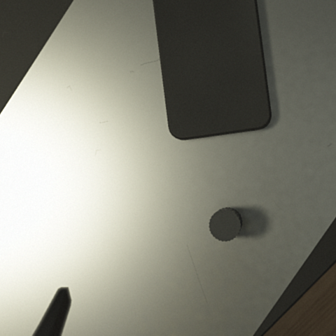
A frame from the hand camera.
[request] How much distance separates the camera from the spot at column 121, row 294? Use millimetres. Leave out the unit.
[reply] 347
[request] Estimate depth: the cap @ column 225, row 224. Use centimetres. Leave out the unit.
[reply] 30.8
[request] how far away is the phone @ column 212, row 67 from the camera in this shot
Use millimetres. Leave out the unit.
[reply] 326
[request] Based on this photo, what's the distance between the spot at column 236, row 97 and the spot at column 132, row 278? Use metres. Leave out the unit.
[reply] 0.159
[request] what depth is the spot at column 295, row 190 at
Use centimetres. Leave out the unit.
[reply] 31.9
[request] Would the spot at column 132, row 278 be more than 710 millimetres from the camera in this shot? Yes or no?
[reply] no
